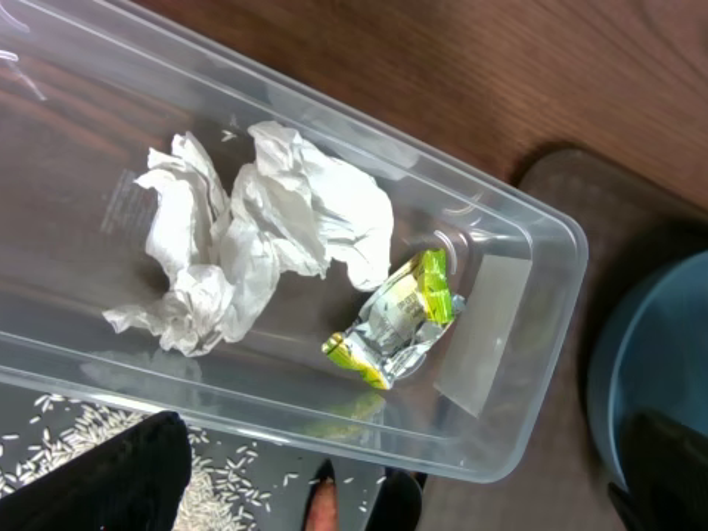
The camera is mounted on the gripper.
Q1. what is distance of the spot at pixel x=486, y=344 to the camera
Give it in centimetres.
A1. Close to 26.4 centimetres.

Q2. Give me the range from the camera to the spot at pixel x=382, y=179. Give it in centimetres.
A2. 27.6 centimetres.

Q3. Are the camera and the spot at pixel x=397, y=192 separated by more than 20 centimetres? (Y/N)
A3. Y.

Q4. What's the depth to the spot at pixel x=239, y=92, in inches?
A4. It's 8.1 inches away.

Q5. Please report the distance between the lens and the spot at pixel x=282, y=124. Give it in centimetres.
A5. Around 22.1 centimetres.

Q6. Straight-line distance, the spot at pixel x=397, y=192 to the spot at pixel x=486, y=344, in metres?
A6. Roughly 0.104 metres.

